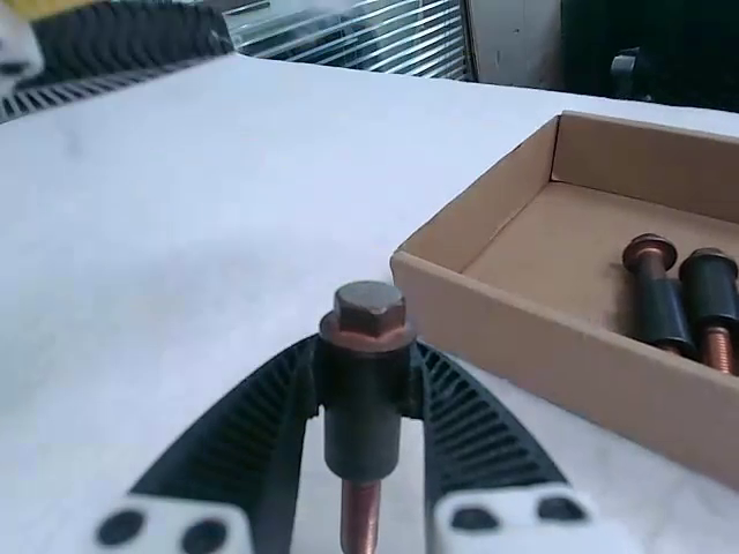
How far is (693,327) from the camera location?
0.188m

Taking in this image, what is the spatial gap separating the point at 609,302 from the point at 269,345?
0.147 m

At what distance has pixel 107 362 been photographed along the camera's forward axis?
9.15 inches

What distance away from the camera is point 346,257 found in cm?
27.7

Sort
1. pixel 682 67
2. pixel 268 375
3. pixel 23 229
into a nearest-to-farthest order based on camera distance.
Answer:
1. pixel 268 375
2. pixel 23 229
3. pixel 682 67

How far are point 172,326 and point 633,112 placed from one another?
0.340 metres

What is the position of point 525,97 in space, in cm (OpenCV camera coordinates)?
(12.0, -14.8, 43.0)

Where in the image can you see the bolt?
[371, 313]

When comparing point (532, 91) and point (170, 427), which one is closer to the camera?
point (170, 427)

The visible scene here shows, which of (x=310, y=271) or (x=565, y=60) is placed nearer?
(x=310, y=271)

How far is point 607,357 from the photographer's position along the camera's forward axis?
0.149 m

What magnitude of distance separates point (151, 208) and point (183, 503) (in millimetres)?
309

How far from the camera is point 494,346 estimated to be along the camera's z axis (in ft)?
0.581

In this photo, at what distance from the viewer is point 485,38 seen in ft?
3.201

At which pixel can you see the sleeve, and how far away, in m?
[360,421], 0.119 m

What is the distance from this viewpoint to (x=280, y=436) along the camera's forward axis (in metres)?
0.096

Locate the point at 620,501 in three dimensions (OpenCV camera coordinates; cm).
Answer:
(7.2, 6.7, 15.6)

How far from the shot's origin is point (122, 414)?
207 mm

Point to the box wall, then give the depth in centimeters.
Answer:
[543,336], 16.0 centimeters

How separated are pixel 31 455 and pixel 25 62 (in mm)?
145
